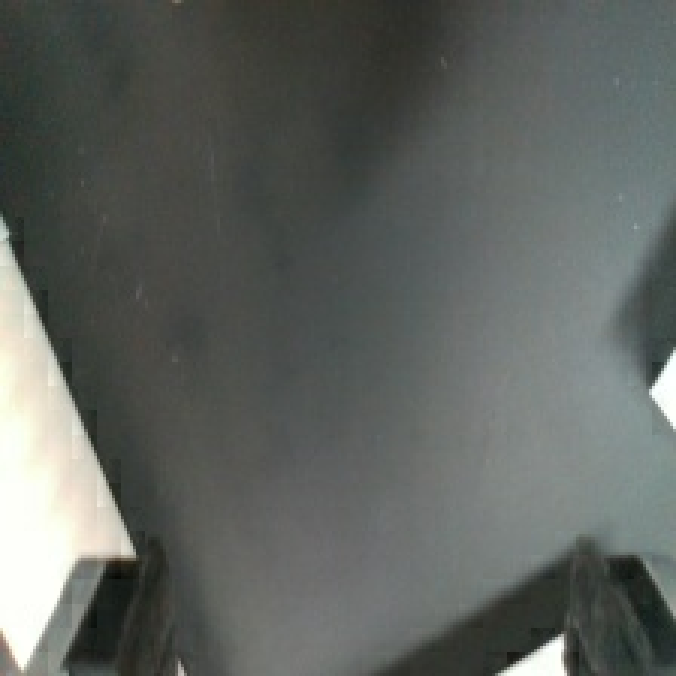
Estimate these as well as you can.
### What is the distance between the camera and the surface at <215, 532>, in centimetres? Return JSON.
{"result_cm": 16.4}

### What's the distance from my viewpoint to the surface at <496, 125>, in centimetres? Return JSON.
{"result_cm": 13.7}

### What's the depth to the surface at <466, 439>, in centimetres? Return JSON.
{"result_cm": 15.8}

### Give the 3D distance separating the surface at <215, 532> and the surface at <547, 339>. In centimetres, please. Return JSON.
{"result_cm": 11.5}

